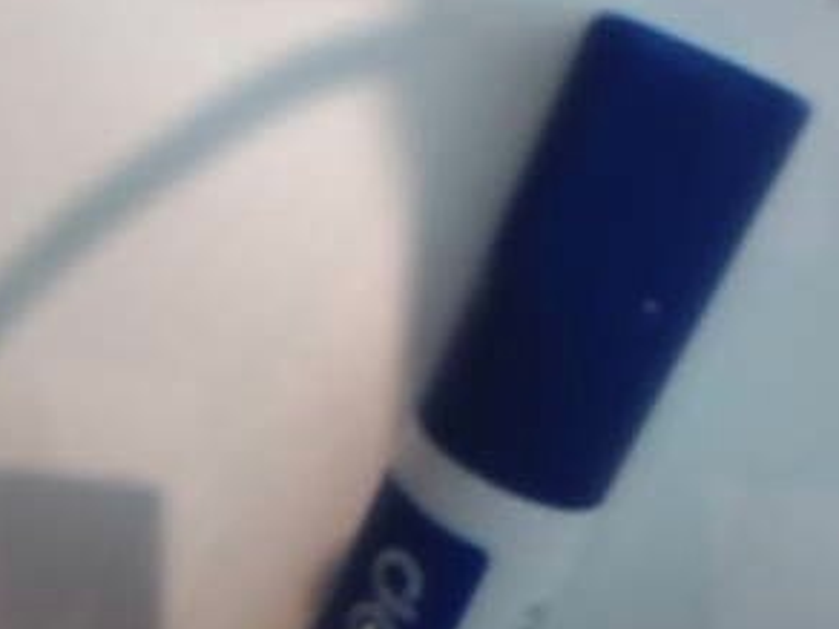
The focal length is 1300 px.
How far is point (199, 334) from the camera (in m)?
0.10
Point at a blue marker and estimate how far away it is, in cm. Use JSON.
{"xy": [662, 145], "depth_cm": 8.1}
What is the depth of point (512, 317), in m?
0.09
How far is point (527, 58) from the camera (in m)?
0.09
